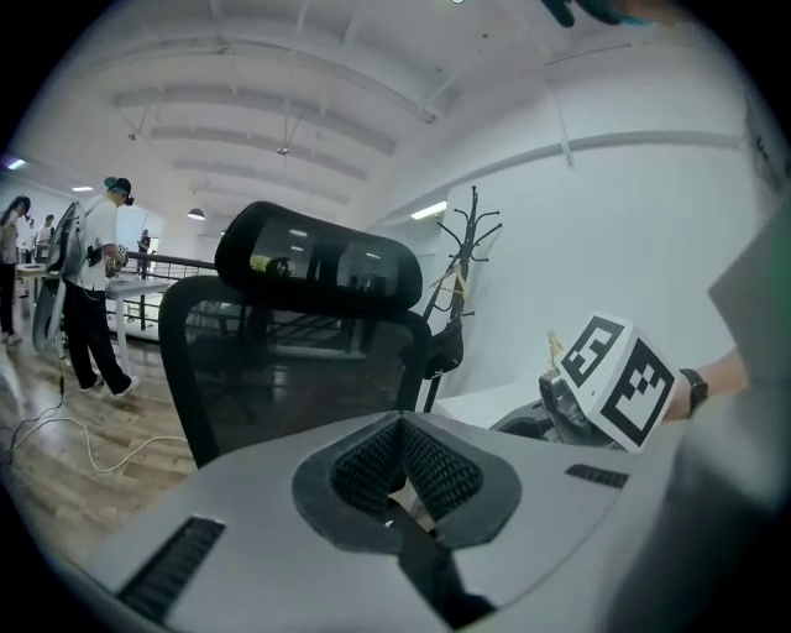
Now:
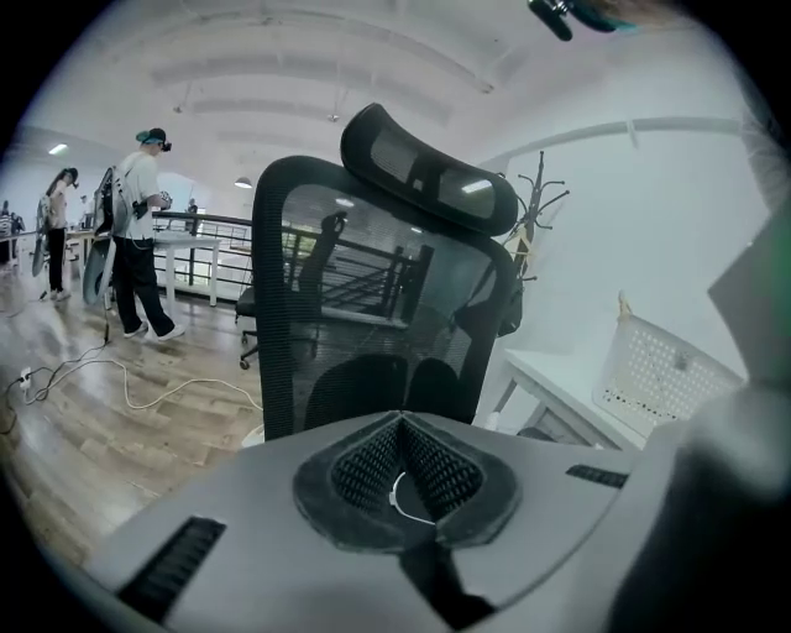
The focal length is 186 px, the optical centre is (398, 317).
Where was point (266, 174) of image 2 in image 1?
[165, 312]
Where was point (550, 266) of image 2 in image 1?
[488, 299]
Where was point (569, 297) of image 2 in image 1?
[507, 328]
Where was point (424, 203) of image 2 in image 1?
[313, 307]
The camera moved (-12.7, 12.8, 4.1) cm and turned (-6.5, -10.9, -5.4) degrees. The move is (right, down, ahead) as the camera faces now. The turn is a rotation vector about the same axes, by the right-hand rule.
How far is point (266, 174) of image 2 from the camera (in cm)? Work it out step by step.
Match in image 1: (165, 312)
Lens distortion: too large to triangulate
Estimated depth ≈ 18.0 cm
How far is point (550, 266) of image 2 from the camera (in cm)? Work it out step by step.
Match in image 1: (488, 299)
Lens distortion: too large to triangulate
Estimated depth ≈ 88.4 cm
